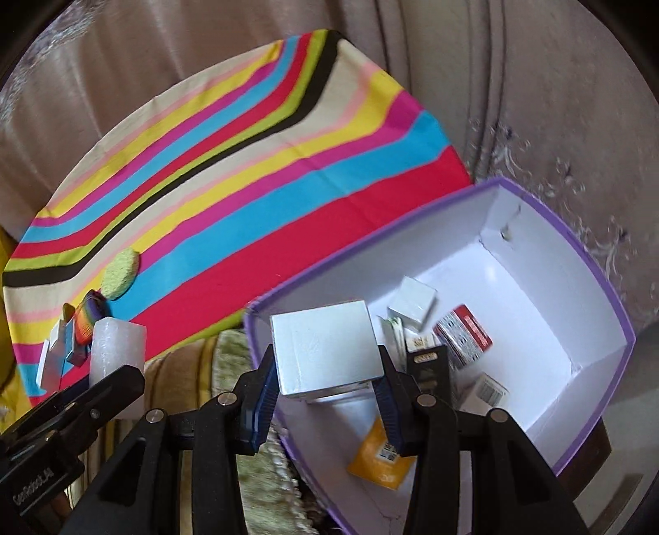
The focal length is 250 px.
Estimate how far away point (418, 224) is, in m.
0.22
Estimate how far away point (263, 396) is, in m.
0.08
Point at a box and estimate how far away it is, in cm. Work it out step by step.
Position in the image: (325, 348)
Opposite edges: (275, 360), (376, 342)
Apparent size = √((376 - 275)² + (360 - 342)²) = 103 px
Physical size ≈ 3.9 cm
Depth = focal length × physical size / apparent size = 250 × 3.9 / 103 = 9.5 cm
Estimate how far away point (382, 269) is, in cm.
24.5
